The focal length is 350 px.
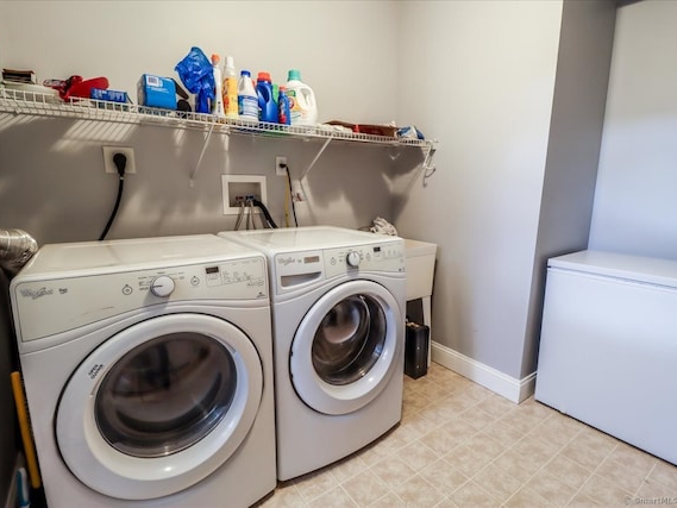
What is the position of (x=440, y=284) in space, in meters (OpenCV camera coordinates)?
(0.62, 0.19, 2.11)

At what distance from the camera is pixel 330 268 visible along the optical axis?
4.00 ft

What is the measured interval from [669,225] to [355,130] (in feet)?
5.20

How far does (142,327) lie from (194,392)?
34cm

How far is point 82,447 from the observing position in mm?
898

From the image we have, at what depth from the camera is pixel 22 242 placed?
1.04m

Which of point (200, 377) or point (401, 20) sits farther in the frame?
point (401, 20)

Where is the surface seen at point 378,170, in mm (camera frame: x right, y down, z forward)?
(267, -544, 2295)

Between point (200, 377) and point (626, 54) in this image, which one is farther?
point (626, 54)

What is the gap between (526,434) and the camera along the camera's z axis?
5.07ft

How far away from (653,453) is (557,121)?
1448mm

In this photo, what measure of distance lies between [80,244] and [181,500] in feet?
3.12

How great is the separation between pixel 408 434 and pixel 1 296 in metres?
1.62

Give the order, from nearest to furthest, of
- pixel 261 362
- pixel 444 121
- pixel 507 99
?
pixel 261 362, pixel 507 99, pixel 444 121

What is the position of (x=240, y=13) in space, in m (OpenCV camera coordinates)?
(-0.46, -1.14, 1.69)

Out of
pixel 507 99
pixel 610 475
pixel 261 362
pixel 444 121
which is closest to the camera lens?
pixel 261 362

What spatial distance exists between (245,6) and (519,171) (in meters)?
1.52

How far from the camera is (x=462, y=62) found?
1.84 m

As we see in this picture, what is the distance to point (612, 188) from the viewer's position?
179 centimetres

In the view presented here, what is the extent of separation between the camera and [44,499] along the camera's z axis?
101cm

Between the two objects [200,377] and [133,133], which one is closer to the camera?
[200,377]

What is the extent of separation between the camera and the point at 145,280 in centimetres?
91

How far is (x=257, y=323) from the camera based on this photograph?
1.09 m
